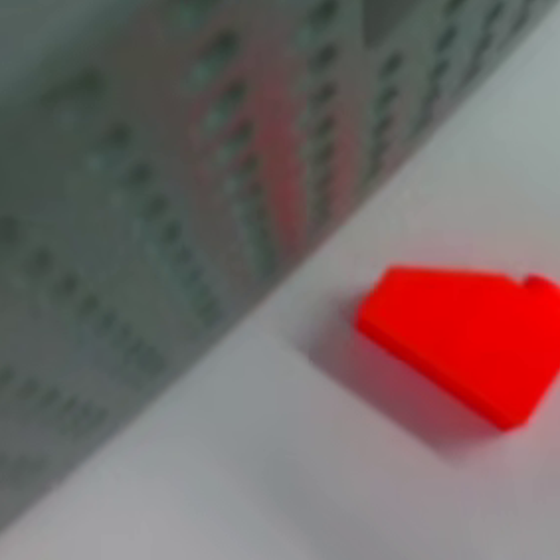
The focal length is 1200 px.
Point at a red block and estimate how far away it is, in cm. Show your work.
Location: (493, 339)
Edges: (398, 267), (557, 377)
Size in the image = √((557 - 398)² + (377 - 267)²) = 193 px
Real size ≈ 3.0 cm
Distance from the camera = focal length × real size / size in the image = 1200 × 3.0 / 193 = 18.7 cm
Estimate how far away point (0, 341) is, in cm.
10.4
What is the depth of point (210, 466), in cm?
20.0
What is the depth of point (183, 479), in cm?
19.9
